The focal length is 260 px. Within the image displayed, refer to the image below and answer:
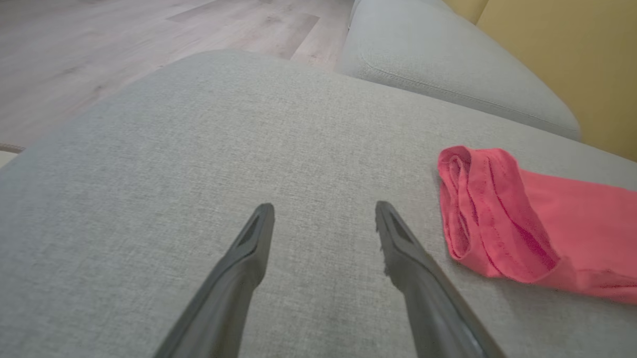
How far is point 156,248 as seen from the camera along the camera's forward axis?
137 millimetres

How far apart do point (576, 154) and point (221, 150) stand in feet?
1.368

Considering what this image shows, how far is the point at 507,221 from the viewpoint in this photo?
6.17 inches

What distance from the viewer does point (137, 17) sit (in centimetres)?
135.8

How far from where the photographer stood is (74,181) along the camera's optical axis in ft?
0.533

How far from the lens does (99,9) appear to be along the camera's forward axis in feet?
4.412

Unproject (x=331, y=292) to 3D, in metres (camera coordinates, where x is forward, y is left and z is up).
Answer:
(0.134, -0.007, -0.060)

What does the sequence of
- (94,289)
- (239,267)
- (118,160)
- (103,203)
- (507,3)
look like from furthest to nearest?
(507,3) > (118,160) > (103,203) > (94,289) > (239,267)

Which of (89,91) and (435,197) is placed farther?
(89,91)

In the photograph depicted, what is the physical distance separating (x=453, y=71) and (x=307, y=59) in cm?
100.2

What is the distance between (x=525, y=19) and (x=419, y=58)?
74.7cm

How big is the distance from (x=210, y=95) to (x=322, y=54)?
1.388 meters

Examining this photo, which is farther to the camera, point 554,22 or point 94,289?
point 554,22

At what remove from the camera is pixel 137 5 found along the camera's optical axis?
58.26 inches

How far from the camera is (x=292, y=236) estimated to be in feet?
0.502

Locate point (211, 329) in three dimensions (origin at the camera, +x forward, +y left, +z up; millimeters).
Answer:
(58, 25, -35)

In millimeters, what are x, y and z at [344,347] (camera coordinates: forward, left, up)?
(118, -13, -81)

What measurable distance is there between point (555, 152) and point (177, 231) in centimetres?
40.0

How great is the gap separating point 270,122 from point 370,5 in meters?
1.022

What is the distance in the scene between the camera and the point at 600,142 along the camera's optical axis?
54.2 cm

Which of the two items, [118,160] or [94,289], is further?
[118,160]

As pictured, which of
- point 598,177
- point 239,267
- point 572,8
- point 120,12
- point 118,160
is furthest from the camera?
point 120,12

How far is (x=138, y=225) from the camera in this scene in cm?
14.5
